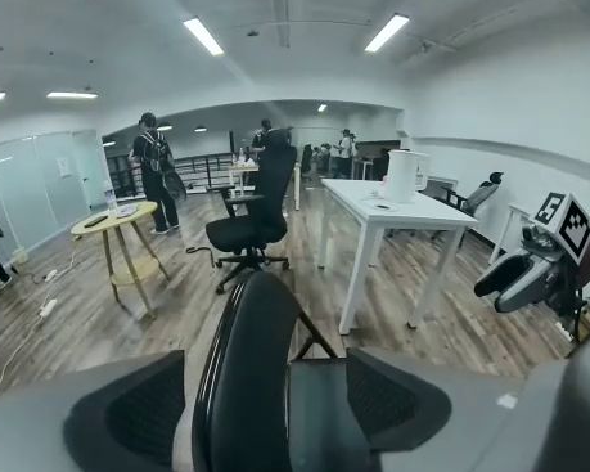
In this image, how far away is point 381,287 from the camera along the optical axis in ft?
4.742

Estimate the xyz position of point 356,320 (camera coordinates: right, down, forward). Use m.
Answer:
(0.402, 0.527, 1.148)

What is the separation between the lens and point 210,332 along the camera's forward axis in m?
1.008

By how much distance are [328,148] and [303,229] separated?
3511mm

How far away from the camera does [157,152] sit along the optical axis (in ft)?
6.415

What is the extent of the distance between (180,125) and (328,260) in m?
5.073

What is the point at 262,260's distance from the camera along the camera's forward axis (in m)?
1.507

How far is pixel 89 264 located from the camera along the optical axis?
155.9 cm

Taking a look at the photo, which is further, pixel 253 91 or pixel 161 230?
pixel 253 91

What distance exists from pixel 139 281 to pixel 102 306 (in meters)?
0.603

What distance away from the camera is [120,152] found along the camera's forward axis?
419.1cm

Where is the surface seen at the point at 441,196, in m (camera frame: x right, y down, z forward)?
(2.157, -0.621, 2.574)

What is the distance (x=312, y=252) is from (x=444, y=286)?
122.6 cm

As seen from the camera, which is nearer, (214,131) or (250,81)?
(250,81)

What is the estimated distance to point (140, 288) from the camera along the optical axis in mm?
990

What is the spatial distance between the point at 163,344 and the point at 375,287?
5.014 feet

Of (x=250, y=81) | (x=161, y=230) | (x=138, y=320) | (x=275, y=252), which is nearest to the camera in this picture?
(x=138, y=320)

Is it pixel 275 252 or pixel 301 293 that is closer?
pixel 301 293

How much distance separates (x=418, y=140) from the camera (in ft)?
10.995

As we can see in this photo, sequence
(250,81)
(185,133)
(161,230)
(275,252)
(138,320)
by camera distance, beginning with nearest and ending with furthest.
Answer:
1. (138,320)
2. (275,252)
3. (161,230)
4. (250,81)
5. (185,133)

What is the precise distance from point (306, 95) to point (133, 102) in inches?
157.69

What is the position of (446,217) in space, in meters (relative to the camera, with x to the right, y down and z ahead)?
(0.616, -0.085, 0.705)

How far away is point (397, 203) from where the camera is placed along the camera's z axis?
849 mm
